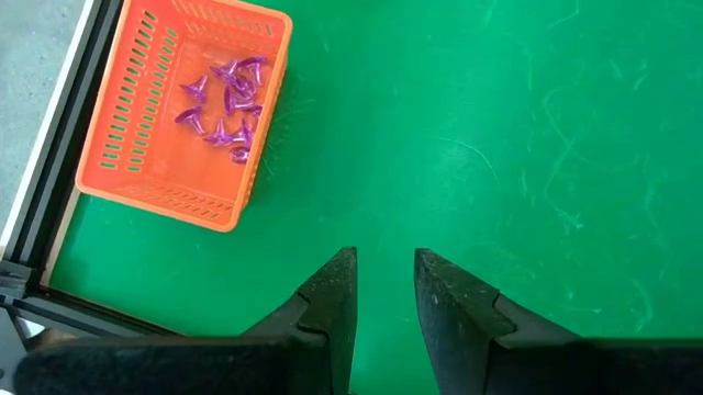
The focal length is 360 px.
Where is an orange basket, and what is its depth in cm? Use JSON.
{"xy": [149, 168], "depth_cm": 28.8}
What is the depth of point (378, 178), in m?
0.295
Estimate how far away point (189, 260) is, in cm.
29.5
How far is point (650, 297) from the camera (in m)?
0.295
